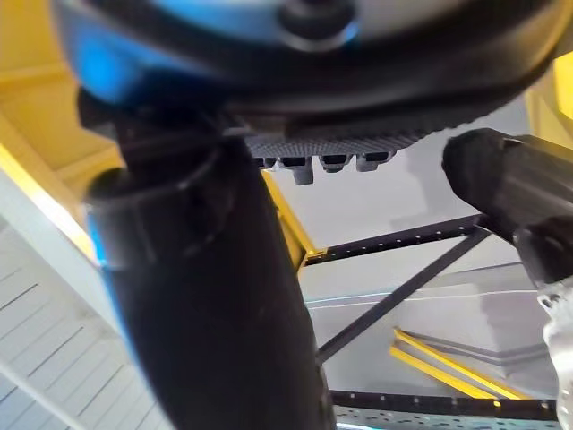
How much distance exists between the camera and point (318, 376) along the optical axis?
6.6 centimetres

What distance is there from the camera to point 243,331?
0.046 m

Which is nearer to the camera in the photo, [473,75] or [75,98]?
[473,75]

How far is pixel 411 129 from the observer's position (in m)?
0.062

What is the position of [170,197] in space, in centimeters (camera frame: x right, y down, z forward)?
(-1.9, -0.4, 4.3)

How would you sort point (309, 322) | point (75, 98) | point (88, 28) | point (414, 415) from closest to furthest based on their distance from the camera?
1. point (88, 28)
2. point (309, 322)
3. point (75, 98)
4. point (414, 415)

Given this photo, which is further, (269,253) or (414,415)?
(414,415)

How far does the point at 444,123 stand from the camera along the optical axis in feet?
0.201

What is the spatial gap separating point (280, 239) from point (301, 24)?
40mm

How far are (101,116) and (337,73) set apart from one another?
0.149 ft

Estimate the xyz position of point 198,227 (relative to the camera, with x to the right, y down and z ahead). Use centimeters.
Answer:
(-1.5, 0.1, 4.3)

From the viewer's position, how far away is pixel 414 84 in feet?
0.170

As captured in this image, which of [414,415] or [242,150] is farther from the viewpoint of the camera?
[414,415]

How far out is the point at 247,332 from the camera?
1.83 inches

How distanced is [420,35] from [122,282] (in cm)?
6.3

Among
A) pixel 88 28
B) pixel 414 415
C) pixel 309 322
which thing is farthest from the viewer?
pixel 414 415

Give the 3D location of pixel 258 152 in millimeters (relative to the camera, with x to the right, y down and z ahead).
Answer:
(-10, -19, 76)

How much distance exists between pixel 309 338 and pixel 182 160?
0.047m

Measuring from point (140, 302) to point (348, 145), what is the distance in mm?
58

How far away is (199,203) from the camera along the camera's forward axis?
4.5 centimetres

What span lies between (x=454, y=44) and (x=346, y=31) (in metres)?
0.019

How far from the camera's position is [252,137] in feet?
0.193

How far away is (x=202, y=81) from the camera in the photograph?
48mm
